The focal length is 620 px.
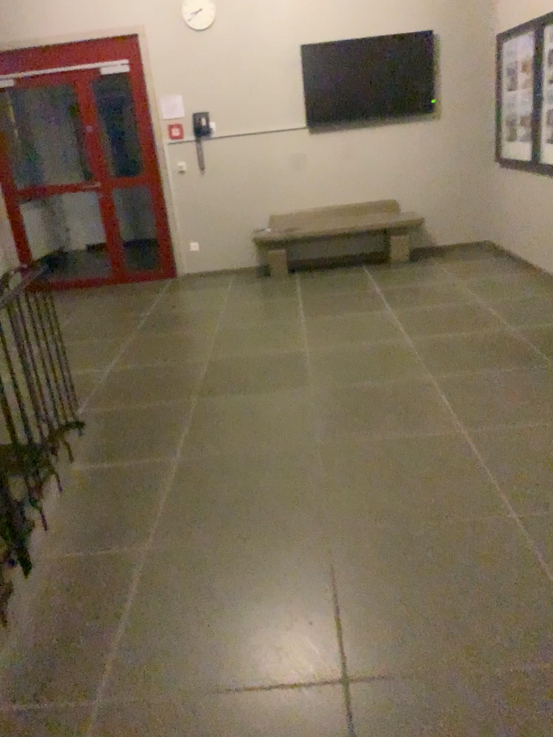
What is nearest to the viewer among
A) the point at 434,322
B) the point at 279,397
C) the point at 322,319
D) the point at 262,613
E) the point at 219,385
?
the point at 262,613

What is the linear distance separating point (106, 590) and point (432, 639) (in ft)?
3.57

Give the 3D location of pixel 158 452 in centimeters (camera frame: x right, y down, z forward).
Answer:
(-57, 45, 305)

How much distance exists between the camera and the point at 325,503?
2486mm

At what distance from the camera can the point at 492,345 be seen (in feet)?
12.8

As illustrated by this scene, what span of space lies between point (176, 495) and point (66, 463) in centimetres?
68

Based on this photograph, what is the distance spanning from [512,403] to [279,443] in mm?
1194

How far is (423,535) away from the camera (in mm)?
2225

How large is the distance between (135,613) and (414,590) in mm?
905

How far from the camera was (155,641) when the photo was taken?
1.89 meters

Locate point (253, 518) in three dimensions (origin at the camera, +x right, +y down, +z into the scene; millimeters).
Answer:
(-86, 623, 2445)

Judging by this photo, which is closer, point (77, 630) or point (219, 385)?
point (77, 630)

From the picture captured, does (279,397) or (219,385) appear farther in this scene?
(219,385)

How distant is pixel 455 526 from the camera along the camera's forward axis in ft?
7.39

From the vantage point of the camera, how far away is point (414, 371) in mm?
3646

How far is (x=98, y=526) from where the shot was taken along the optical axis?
8.17 ft

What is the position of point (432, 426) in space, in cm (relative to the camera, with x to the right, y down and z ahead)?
(76, 32, 300)

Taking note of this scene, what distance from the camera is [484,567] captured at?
6.70ft

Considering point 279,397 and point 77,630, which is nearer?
point 77,630

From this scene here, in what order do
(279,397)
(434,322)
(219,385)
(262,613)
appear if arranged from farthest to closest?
1. (434,322)
2. (219,385)
3. (279,397)
4. (262,613)

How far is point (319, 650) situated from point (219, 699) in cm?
31

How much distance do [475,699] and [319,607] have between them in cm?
53

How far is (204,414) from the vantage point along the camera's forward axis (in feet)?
11.1
